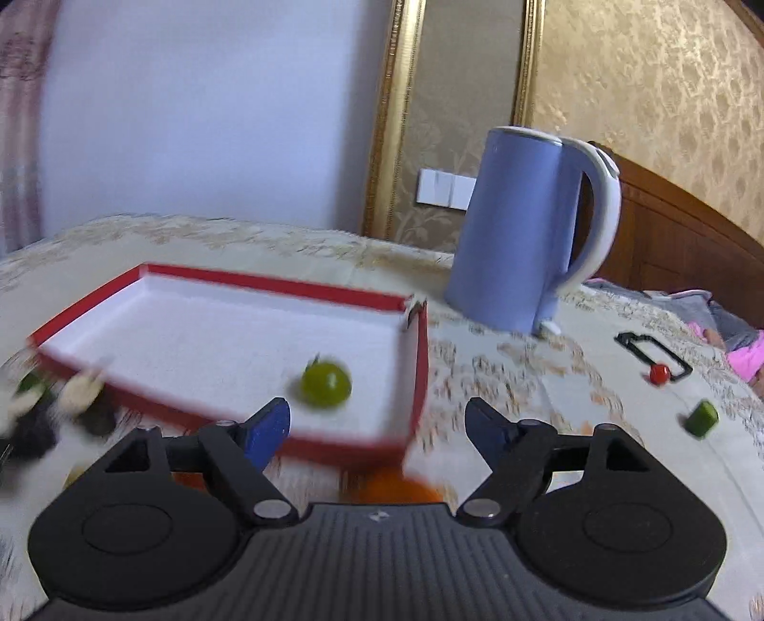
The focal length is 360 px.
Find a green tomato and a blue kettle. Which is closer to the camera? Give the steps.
Green tomato: pixel (324, 384), depth ~ 22.5 cm
Blue kettle: pixel (510, 270), depth ~ 36.9 cm
Compare the depths: 22.5 < 36.9
Closer: green tomato
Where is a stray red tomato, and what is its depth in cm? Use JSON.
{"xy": [659, 371], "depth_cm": 31.3}
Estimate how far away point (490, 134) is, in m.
0.364
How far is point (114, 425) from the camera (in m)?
0.182
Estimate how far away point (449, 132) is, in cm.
80.4
